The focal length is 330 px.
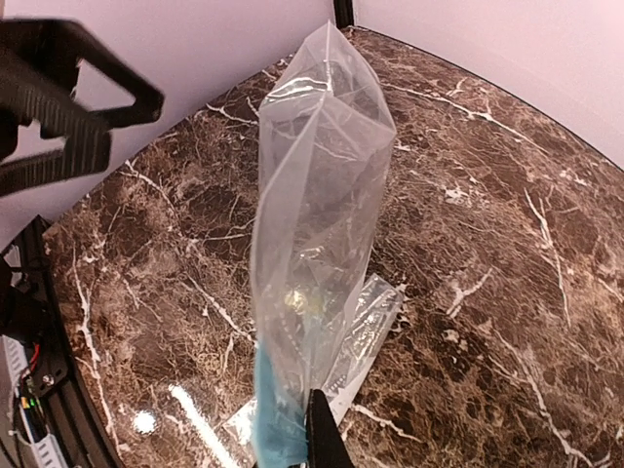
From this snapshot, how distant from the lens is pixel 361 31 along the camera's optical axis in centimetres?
57.2

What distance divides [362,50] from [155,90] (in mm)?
505

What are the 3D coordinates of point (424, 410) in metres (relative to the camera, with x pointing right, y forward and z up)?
(0.104, 0.245, -0.150)

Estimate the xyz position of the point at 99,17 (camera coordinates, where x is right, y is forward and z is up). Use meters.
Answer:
(-0.284, 0.338, 0.304)

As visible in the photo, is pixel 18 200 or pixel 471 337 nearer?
pixel 471 337

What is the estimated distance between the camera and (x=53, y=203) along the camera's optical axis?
1.519ft

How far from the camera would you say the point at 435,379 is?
0.257 m

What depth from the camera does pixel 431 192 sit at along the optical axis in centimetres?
35.5

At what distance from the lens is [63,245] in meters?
0.409

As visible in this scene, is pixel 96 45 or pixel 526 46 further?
pixel 526 46

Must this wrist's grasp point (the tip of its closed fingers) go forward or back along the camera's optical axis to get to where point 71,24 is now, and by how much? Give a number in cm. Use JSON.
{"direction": "forward", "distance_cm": 1.9}

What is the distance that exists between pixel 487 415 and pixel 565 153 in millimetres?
359

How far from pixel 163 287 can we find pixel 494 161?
16.65 inches

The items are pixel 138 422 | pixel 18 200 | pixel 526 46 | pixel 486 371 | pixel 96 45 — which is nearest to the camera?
pixel 96 45

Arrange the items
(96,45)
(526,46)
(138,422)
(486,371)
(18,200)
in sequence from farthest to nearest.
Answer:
(18,200), (526,46), (138,422), (486,371), (96,45)

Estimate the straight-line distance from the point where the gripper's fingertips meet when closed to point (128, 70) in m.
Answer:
0.156

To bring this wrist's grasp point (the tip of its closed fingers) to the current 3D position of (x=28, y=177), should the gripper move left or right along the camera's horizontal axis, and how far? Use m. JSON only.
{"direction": "left", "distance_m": 0.093}

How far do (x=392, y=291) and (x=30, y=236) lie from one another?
558 mm

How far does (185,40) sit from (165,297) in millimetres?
398

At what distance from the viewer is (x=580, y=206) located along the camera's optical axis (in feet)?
1.023

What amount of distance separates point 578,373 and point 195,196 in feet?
1.565

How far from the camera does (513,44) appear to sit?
386mm

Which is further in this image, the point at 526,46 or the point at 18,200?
the point at 18,200

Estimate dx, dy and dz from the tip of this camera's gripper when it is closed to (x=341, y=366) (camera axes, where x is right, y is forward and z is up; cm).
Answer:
(3.2, 17.2, -5.8)

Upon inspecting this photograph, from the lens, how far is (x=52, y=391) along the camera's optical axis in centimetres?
29.0

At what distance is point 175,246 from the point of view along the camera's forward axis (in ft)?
1.222

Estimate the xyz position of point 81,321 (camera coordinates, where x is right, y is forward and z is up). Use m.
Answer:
(-0.272, 0.339, -0.106)
